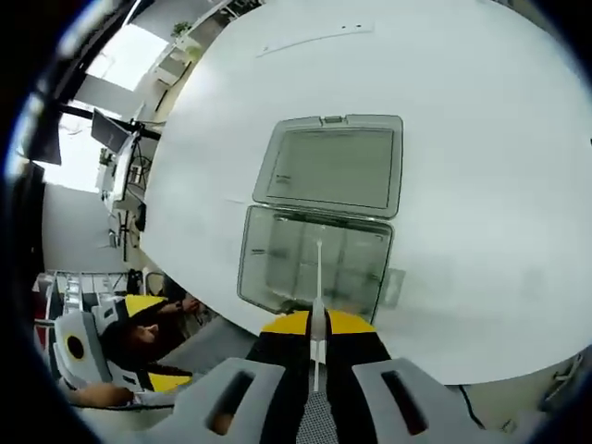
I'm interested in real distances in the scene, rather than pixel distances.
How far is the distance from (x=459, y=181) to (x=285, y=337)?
0.736 feet

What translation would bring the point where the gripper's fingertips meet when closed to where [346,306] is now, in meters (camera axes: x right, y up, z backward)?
(0.030, -0.040, -0.084)

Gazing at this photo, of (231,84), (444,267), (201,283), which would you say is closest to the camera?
(444,267)

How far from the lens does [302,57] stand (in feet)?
0.91

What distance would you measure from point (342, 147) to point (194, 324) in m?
0.97

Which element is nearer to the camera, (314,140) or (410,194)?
(410,194)

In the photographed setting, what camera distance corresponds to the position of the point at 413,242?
0.623 ft

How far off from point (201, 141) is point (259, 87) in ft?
0.60

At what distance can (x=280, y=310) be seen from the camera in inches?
7.93

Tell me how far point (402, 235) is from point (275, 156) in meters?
0.18

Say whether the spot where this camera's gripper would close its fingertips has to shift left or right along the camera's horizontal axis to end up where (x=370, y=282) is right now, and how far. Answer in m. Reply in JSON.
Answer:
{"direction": "right", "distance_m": 0.054}

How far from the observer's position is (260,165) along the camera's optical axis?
0.928 feet

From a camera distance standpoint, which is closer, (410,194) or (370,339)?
(370,339)

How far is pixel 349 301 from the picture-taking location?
21.1 centimetres

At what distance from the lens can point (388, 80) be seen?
0.21 metres

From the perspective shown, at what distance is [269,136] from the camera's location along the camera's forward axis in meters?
0.28

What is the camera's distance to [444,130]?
0.18m

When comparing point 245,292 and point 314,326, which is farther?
point 245,292

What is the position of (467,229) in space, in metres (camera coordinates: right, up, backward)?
(0.171, -0.006, -0.163)

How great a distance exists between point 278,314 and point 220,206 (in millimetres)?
211

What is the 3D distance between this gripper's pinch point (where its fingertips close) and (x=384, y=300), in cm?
6.3

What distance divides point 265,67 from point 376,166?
1.169 feet

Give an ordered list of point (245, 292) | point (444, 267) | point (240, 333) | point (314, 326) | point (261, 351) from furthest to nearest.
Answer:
point (240, 333) > point (245, 292) > point (444, 267) > point (314, 326) > point (261, 351)

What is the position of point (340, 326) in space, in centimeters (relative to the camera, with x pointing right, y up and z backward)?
(1.5, -5.2, -8.9)

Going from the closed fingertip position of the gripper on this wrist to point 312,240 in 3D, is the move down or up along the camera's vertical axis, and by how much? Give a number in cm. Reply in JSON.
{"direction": "up", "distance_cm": 3.7}

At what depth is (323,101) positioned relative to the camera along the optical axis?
248mm

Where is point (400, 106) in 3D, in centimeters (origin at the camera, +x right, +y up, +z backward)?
(11.7, 15.4, -20.1)
